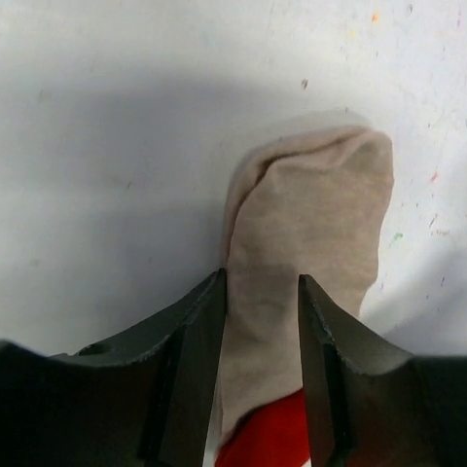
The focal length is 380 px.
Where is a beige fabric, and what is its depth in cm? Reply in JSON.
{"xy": [308, 203], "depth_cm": 16.1}
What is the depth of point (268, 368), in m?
0.172
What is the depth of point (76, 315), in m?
0.126
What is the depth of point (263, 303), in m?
0.164
